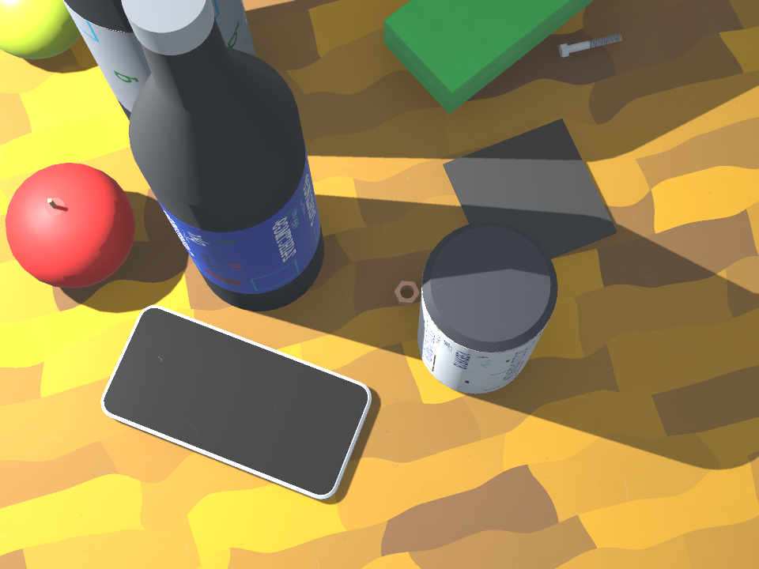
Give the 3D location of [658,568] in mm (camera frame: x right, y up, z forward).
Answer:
(154, -157, 640)

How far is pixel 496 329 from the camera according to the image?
1.812ft

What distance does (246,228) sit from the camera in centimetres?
53.8

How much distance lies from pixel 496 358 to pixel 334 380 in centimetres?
12.6

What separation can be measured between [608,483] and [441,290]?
176mm

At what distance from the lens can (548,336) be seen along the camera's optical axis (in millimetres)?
676

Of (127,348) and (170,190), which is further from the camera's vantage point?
(127,348)

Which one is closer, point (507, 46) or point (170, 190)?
point (170, 190)

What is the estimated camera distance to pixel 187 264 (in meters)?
0.690

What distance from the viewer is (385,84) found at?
720mm

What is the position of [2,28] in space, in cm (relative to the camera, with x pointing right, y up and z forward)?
(-22.1, 15.0, 67.8)

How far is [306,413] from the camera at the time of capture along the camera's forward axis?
657 mm

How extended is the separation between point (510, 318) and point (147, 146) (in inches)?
7.42

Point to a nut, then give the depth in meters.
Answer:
(406,285), 0.679 meters

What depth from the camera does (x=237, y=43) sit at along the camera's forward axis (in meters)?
0.632

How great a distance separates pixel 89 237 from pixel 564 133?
0.289m

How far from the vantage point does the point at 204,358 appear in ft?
2.187

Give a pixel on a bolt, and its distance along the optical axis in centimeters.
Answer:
[587, 44], 71.9 centimeters

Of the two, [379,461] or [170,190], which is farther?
[379,461]
